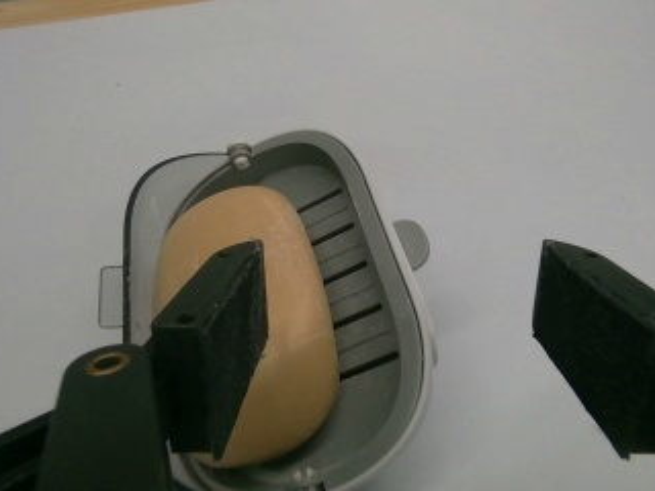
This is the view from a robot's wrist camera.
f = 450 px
Would you say the spot at column 48, row 164 or the spot at column 306, row 162 is farther from the camera? Answer: the spot at column 48, row 164
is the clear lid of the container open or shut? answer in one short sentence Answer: the clear lid is open.
Checking: how far is the spot at column 187, row 209 from my camera right now? Round it. Answer: 0.17m
Is it the case that the spot at column 199, row 404 lies farther from the camera than the grey soap dish near column 377, row 217? (Y/N) Answer: N
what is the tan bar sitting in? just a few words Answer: a grey soap dish
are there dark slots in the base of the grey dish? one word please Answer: yes
Where along the depth axis is the spot at column 197, row 78, counting from the camera? Round it. Answer: 0.28m
